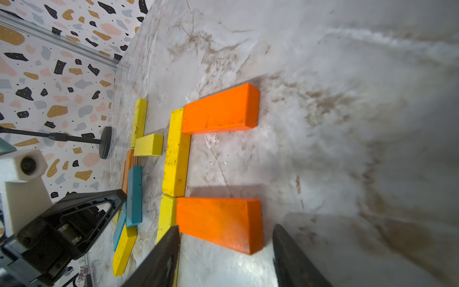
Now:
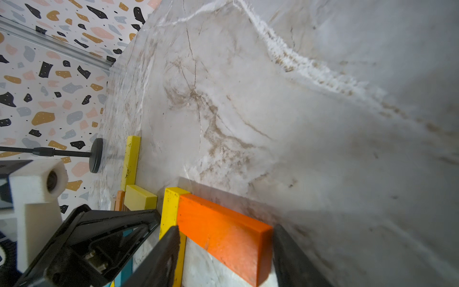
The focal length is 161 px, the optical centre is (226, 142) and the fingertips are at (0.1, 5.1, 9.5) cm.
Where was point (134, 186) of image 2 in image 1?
[143, 137]
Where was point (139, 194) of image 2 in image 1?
[146, 141]
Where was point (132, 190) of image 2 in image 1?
[141, 140]
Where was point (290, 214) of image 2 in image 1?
[266, 72]
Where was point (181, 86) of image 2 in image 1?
[182, 38]
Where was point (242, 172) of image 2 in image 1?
[231, 68]
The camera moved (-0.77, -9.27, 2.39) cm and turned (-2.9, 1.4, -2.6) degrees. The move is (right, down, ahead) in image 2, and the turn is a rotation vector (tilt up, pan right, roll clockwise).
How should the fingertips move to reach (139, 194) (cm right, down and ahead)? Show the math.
In image 1: (146, 141)
Lens distortion: small
With the camera's turn undone = (146, 141) rotated by (2.9, -1.4, 2.6) degrees = (141, 129)
Shift in y = 129 - 194 = -65 px
Pixels from centre = 129 - 142 = -13 px
Depth = (focal length * move down - pixels from centre * move ahead) / shift = (161 * (-9.27) - (-13) * 2.39) / (-65) = (-1492.47 - (-31.07)) / (-65) = -1461.4 / (-65) = 22.5 cm
Right of the camera: about -12.2 cm
Down from the camera: about 6.8 cm
From the fingertips = (right, down, depth) - fingertips = (-12.2, 6.8, 22.5) - (0.1, 5.1, 9.5) = (-12.3, 1.7, 13.0) cm
Between the fingers? no
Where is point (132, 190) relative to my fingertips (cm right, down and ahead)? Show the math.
In image 1: (141, 140)
Lens distortion: small
With the camera's turn undone = (141, 140) rotated by (2.9, -1.4, 2.6) degrees = (136, 128)
Shift in y = 128 - 190 = -62 px
Pixels from centre = 128 - 142 = -14 px
Depth = (focal length * move down - pixels from centre * move ahead) / shift = (161 * (-9.27) - (-14) * 2.39) / (-62) = (-1492.47 - (-33.46)) / (-62) = -1459.01 / (-62) = 23.5 cm
Right of the camera: about -13.7 cm
Down from the camera: about 6.6 cm
From the fingertips = (right, down, depth) - fingertips = (-13.7, 6.6, 23.5) - (0.1, 5.1, 9.5) = (-13.8, 1.5, 14.0) cm
Between the fingers? no
